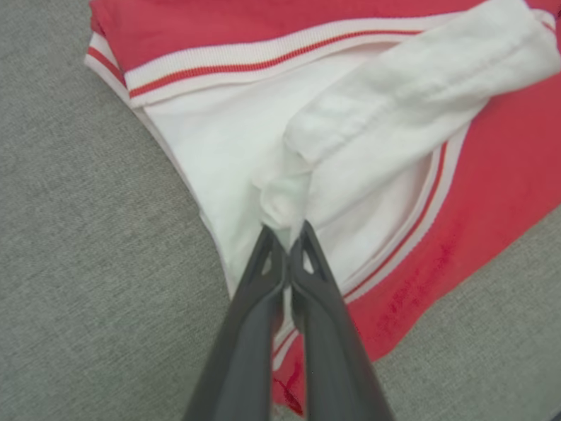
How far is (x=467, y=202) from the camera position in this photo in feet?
0.482

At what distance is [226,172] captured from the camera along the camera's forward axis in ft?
0.429

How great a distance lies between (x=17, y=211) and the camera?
142mm

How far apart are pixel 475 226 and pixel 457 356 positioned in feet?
0.188

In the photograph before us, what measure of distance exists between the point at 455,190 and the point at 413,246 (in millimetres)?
30

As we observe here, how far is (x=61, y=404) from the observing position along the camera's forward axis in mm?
134

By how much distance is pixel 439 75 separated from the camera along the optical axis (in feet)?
0.384

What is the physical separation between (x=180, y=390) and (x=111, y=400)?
2.8 centimetres

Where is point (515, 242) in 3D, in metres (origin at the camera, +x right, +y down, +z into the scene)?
(0.106, 0.014, 0.155)

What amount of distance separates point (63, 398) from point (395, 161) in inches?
6.24

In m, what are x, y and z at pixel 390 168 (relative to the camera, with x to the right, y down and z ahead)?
(0.039, -0.015, 0.122)

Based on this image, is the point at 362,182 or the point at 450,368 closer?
the point at 362,182

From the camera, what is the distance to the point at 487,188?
0.149 m

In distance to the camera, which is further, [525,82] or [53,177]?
[53,177]

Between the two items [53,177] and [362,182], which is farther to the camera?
[53,177]

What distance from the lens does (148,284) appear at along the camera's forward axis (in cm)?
14.1

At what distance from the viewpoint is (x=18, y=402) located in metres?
0.133

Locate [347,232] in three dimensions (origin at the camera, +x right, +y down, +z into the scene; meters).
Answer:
(0.026, 0.008, 0.134)

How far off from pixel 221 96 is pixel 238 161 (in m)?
0.029

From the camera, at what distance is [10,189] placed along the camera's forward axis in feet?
0.471
